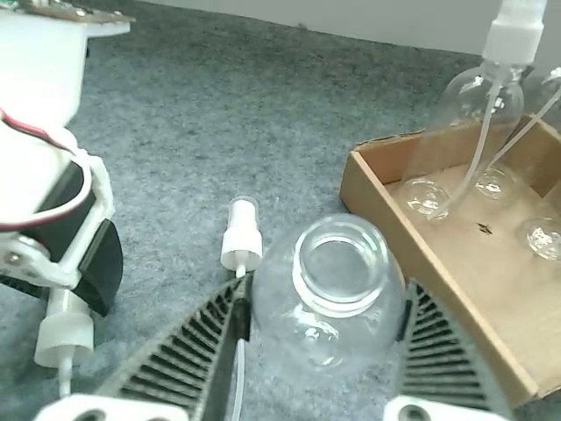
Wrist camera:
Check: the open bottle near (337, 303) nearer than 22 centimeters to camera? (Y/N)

Y.

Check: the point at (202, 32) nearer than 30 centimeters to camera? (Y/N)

N.

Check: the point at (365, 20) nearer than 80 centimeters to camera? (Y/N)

Y.

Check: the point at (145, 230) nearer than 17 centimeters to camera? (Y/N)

N.

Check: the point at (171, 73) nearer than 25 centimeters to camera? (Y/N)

N.

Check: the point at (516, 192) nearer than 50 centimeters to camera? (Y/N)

Y.

